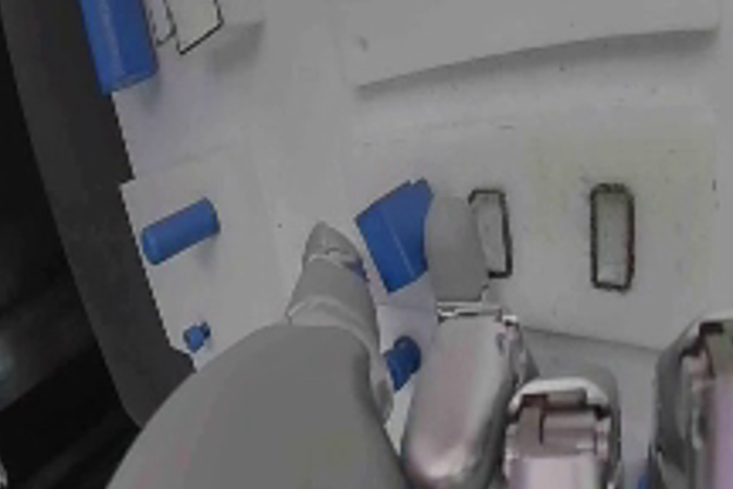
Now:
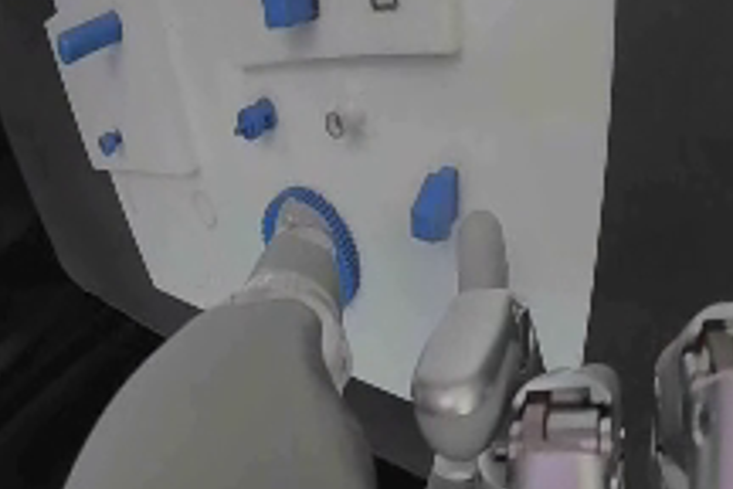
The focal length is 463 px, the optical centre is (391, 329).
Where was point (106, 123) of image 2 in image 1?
[193, 317]
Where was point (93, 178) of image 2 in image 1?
[172, 357]
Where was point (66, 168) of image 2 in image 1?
[144, 344]
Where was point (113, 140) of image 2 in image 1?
[200, 334]
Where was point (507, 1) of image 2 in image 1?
out of view
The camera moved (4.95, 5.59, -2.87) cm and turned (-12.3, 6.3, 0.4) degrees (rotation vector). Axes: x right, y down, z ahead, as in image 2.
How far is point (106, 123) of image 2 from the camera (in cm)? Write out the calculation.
In image 1: (193, 317)
Lens distortion: too large to triangulate
Depth by eye ≈ 28.3 cm
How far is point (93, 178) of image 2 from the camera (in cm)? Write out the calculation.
In image 1: (172, 357)
Lens distortion: too large to triangulate
Depth by eye ≈ 37.0 cm
